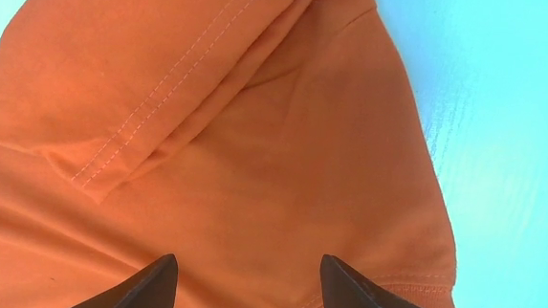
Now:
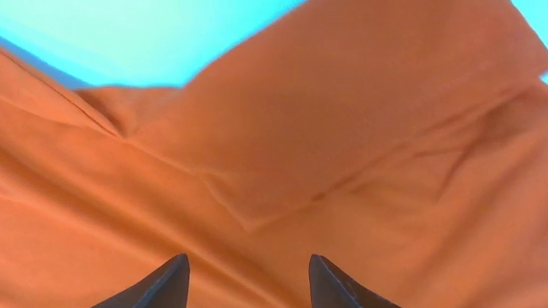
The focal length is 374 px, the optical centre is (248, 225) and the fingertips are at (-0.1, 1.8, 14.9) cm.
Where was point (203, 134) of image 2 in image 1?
[27, 109]
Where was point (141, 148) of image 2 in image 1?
out of view
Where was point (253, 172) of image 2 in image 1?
[86, 140]
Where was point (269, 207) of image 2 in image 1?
[108, 174]
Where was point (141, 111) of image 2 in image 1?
out of view
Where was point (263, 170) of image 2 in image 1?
[95, 136]
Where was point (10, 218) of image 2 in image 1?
out of view
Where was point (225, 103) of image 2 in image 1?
[37, 71]
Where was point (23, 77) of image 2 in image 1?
out of view
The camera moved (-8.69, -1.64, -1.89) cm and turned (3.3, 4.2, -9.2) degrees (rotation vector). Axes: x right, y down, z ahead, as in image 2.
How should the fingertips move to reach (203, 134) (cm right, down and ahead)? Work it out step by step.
In image 1: (27, 109)
Lens distortion: small
With the camera's turn undone = (27, 109) rotated by (-3.3, -4.2, 9.2) degrees = (14, 91)
Parallax in x = 14 - 203 = -189 px
Pixels from centre = 14 - 248 = -234 px
Depth = (focal length * move right - pixels from centre * move ahead) / parallax = (374 * (-8.69) - (-234) * (-1.89)) / (-189) = (-3250.06 - 442.26) / (-189) = -3692.32 / (-189) = 19.5 cm
Right of the camera = (x - centre x) * depth / focal length = (203 - 248) * 19.5 / 374 = -2.3 cm
Down from the camera = (y - centre y) * depth / focal length = (134 - 225) * 19.5 / 374 = -4.7 cm
Offset = (right, down, depth) - fingertips = (-2.3, -4.7, 19.5) - (-0.1, 1.8, 14.9) = (-2.2, -6.5, 4.6) cm
Would the fingertips close on that exact spot? no
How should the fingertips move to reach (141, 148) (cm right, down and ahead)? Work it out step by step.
In image 1: out of view, so can't triangulate
Estimated depth ~ 20.0 cm
Right of the camera = (x - centre x) * depth / focal length = (141 - 248) * 20.0 / 374 = -5.7 cm
Down from the camera = (y - centre y) * depth / focal length = (148 - 225) * 20.0 / 374 = -4.1 cm
Offset = (right, down, depth) - fingertips = (-5.7, -4.1, 20.0) - (-0.1, 1.8, 14.9) = (-5.6, -5.9, 5.1) cm
Would the fingertips close on that exact spot? no
